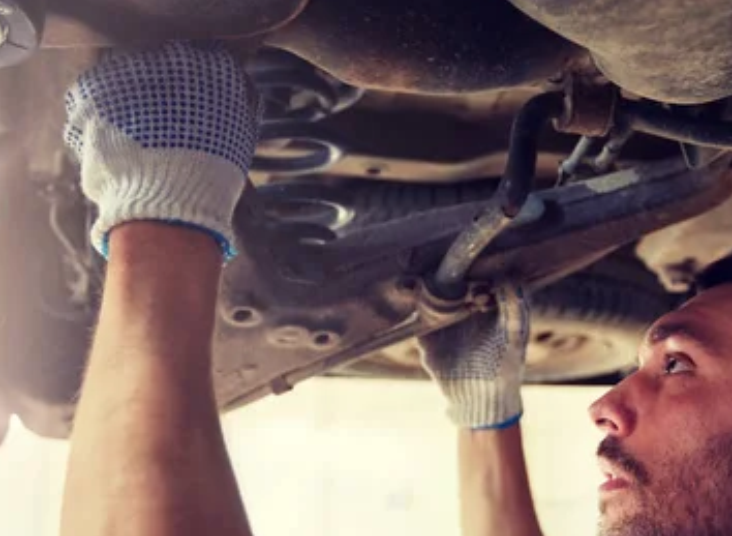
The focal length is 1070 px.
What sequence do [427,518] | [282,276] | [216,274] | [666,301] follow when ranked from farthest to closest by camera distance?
1. [427,518]
2. [666,301]
3. [282,276]
4. [216,274]

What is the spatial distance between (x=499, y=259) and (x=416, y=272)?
0.09 metres

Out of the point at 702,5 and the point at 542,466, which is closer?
the point at 702,5

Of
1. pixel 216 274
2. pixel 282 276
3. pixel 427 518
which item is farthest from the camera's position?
pixel 427 518

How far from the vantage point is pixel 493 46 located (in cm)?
89

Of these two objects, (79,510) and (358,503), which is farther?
(358,503)

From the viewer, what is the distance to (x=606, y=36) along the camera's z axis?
0.67 m

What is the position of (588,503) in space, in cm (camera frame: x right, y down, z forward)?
(133, 141, 630)

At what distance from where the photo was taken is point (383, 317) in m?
1.21

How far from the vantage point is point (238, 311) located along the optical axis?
1.17 meters

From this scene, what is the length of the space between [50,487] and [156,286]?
558 cm

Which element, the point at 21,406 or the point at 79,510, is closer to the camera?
the point at 79,510

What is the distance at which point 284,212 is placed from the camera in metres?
1.45

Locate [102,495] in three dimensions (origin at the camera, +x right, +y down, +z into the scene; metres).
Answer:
(-0.16, 0.14, 0.65)

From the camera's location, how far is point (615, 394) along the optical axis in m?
1.02

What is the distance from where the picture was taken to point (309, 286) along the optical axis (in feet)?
3.91

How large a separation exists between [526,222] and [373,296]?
189 millimetres

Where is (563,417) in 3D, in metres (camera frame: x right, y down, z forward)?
(1.21, 0.92, 6.50)

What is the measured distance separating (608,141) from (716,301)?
0.21 m

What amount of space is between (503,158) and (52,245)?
1.88 feet

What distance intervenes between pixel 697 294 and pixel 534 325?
0.35 metres

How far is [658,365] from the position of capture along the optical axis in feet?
3.40

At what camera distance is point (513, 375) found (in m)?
1.28
